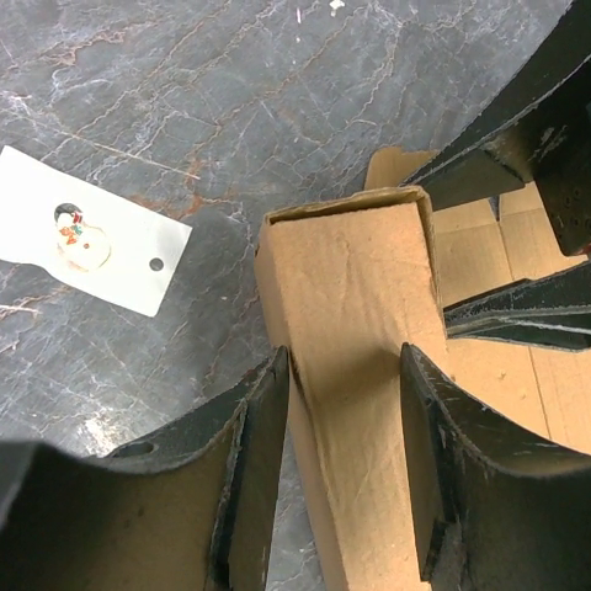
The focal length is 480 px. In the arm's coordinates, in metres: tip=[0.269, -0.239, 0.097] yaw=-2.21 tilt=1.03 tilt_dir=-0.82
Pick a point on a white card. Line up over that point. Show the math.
White card: at (100, 243)
Going straight down, the gripper lands at: (342, 359)
Offset right in the image ≈ -0.084 m
Offset up in the image ≈ 0.051 m
Image right, in the arm's axes = (cos(yaw), sin(yaw)) = (cos(-2.21), sin(-2.21)) = (-0.597, -0.803)
Image up, in the arm's axes = (-sin(yaw), cos(yaw)) = (0.803, -0.597)
Move = offset right × image right + offset up × image up = -0.084 × (-0.597, -0.803) + 0.051 × (0.803, -0.597) = (0.091, 0.037) m
Target = tip + move = (0.269, -0.239) + (0.091, 0.037) = (0.360, -0.202) m
Distance to move = √(0.091² + 0.037²) = 0.098 m
Lined up before the move (within 0.02 m)? 0.098 ≥ 0.02, so no
